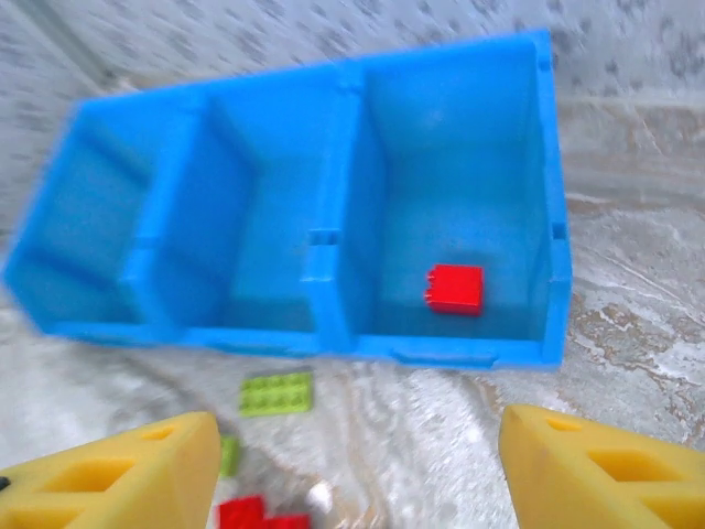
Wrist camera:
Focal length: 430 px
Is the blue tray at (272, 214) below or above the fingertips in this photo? Above.
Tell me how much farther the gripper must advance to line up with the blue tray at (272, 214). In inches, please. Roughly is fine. ~14 inches.
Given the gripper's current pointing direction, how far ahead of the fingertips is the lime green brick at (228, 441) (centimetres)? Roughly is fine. ~19 centimetres.
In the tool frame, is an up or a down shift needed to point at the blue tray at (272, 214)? Down.
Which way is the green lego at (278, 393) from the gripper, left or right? Left.
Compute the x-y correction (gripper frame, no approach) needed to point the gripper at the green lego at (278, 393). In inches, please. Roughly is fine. Left 3 inches; down 7 inches.
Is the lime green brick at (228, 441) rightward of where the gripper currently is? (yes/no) No.
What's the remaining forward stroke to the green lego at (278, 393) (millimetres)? ~216 millimetres.
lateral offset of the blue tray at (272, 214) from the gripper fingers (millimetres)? Left 86 millimetres.
